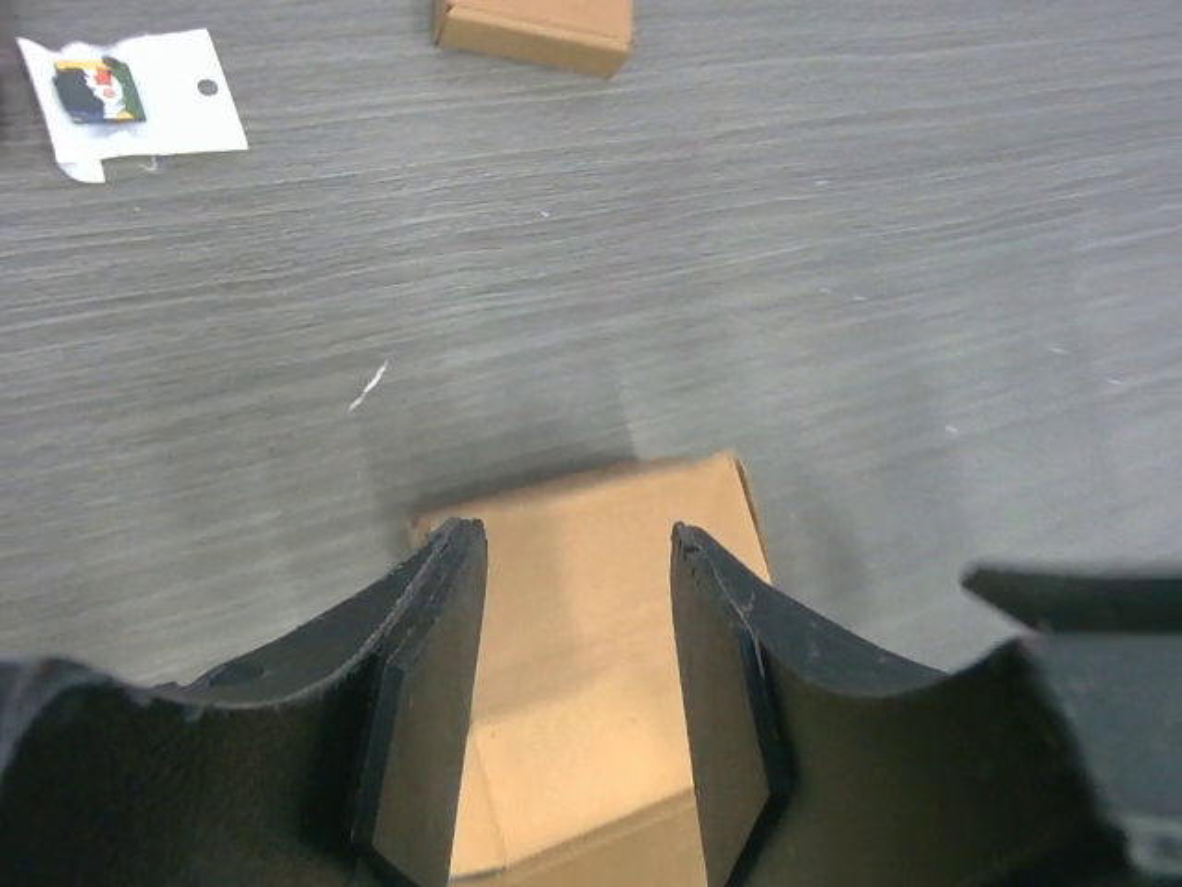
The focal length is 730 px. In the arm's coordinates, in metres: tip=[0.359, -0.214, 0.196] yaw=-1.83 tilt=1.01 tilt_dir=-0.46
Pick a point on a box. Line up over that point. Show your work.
Box: pixel (573, 36)
Spot straight below the gripper: (503, 531)
Gap right in the picture ≈ 0.042 m
Gap up in the picture ≈ 0.213 m
Picture right, in the arm's axes = (cos(yaw), sin(yaw)) = (cos(-1.83), sin(-1.83)) = (-0.256, -0.967)
Picture up, in the arm's axes = (-sin(yaw), cos(yaw)) = (0.967, -0.256)
Move = gap right * picture right + gap up * picture up = 0.042 * (-0.256, -0.967) + 0.213 * (0.967, -0.256) = (0.195, -0.095) m
Target = tip + move = (0.359, -0.214) + (0.195, -0.095) = (0.554, -0.309) m
Length of the move = sqrt(0.195^2 + (-0.095)^2) = 0.217 m
Lined up to begin with (within 0.02 m)? 0.217 >= 0.02, so no
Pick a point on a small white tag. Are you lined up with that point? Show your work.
Small white tag: pixel (170, 84)
Spot straight below the gripper: (503, 531)
Gap right in the picture ≈ -0.117 m
Gap up in the picture ≈ 0.176 m
Picture right, in the arm's axes = (cos(yaw), sin(yaw)) = (cos(-1.83), sin(-1.83)) = (-0.256, -0.967)
Picture up, in the arm's axes = (-sin(yaw), cos(yaw)) = (0.967, -0.256)
Move = gap right * picture right + gap up * picture up = -0.117 * (-0.256, -0.967) + 0.176 * (0.967, -0.256) = (0.200, 0.068) m
Target = tip + move = (0.359, -0.214) + (0.200, 0.068) = (0.559, -0.146) m
Length of the move = sqrt(0.200^2 + 0.068^2) = 0.211 m
Lined up (within 0.02 m)? 0.211 >= 0.02, so no
